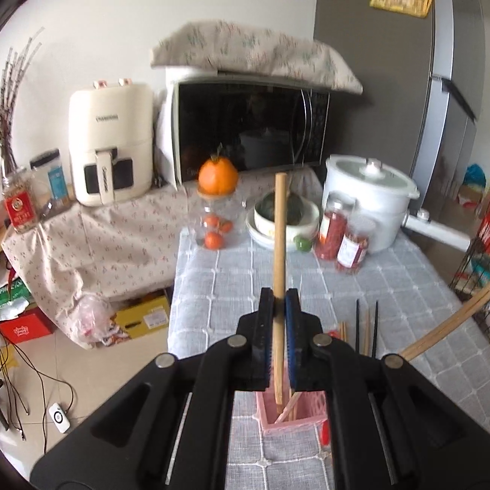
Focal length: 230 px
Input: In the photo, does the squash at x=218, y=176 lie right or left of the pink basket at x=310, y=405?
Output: Left
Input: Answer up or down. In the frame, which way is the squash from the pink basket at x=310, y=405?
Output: Up
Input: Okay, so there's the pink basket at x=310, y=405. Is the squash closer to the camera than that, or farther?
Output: Farther
